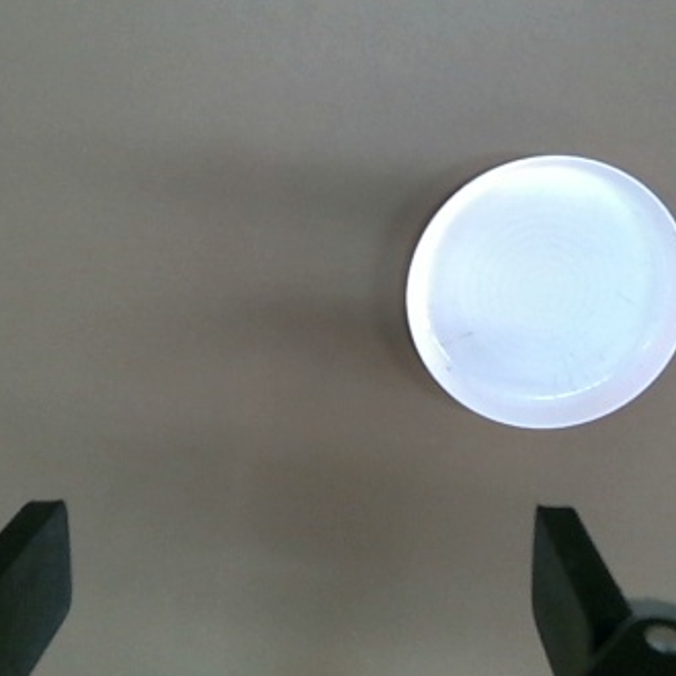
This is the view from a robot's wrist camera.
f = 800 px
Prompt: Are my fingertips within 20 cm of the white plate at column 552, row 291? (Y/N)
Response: N

